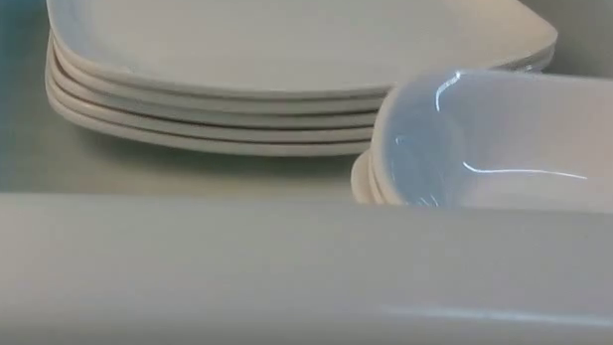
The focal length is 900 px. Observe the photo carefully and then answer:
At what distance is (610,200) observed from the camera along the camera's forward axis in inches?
12.04

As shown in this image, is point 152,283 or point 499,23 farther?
point 499,23

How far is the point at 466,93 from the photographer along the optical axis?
1.003 ft

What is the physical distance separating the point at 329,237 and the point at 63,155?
30.5 centimetres

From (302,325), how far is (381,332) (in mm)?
11

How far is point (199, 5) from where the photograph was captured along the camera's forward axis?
473mm

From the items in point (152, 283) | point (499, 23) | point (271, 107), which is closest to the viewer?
point (152, 283)

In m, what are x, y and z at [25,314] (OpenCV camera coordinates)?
(-0.040, 0.020, 0.126)

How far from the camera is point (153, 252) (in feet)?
0.44

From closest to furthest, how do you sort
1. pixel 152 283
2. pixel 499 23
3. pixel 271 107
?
pixel 152 283 → pixel 271 107 → pixel 499 23

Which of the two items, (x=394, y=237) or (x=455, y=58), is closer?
(x=394, y=237)

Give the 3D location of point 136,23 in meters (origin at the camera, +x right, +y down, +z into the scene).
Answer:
(-0.085, -0.075, 0.446)

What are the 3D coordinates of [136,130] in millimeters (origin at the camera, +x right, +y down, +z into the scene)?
(-74, -18, 387)

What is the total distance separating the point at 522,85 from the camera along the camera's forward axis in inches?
12.22

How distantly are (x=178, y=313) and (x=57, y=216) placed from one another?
27 millimetres

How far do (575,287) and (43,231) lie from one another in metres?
0.08

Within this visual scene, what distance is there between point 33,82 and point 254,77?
14.7 centimetres

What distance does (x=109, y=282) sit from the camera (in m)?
0.13

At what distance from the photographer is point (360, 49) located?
439 millimetres

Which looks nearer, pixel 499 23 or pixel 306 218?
pixel 306 218

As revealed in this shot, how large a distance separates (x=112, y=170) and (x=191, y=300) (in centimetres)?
29.6

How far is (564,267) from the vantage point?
14.1cm

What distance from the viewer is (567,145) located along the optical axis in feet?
1.02
